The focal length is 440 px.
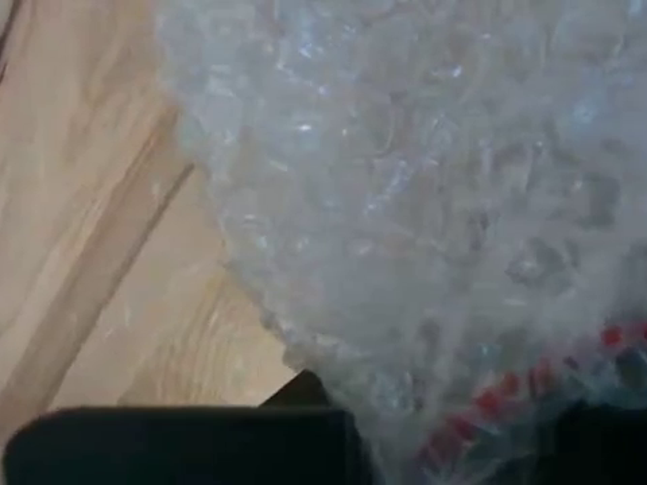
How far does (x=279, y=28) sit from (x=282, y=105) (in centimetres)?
2.1

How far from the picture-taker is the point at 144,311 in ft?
0.583

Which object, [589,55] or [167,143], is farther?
[167,143]

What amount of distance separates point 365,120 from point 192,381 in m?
0.131

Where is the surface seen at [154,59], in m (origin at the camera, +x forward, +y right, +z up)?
(0.136, -0.050, 0.055)

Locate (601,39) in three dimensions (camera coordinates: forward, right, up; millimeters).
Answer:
(107, 73, 53)

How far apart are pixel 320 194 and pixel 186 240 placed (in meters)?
0.054

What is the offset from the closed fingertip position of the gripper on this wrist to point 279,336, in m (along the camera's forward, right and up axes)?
(0.061, -0.037, -0.016)

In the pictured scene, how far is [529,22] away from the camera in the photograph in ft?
0.359

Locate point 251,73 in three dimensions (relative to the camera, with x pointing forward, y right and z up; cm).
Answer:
(13.1, -2.1, 5.0)

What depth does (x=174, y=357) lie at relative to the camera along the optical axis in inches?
7.30

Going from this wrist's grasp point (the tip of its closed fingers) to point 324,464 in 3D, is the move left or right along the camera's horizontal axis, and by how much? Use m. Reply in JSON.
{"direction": "left", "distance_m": 0.021}

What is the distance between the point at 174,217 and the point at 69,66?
5.5 centimetres

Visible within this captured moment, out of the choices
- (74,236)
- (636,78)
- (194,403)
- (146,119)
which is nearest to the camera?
(636,78)

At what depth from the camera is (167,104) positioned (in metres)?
0.141

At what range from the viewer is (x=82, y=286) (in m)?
0.178

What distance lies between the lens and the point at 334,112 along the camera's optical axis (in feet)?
0.426

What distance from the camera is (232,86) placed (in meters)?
0.134

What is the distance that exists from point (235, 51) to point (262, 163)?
0.033 m

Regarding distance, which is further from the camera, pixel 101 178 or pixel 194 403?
pixel 194 403

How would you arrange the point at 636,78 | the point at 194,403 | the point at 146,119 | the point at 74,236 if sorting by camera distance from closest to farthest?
the point at 636,78
the point at 146,119
the point at 74,236
the point at 194,403

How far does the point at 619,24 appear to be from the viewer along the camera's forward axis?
0.105 m

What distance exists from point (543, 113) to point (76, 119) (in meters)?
0.144

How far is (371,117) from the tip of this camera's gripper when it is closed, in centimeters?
6.0

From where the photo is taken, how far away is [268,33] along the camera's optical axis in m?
0.125

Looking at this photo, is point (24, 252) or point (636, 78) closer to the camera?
point (636, 78)

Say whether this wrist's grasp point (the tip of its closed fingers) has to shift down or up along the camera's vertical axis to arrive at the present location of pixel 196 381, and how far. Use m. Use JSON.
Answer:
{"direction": "down", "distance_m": 0.039}
